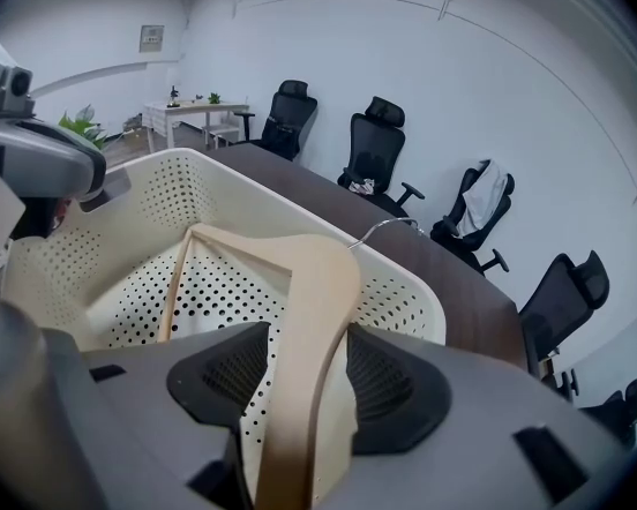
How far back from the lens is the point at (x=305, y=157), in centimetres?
~187 centimetres

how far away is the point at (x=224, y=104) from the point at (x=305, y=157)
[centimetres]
~114 centimetres

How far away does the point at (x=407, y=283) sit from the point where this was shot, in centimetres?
~14 centimetres

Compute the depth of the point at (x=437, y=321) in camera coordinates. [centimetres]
~11 centimetres

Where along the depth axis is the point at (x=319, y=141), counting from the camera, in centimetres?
~167 centimetres

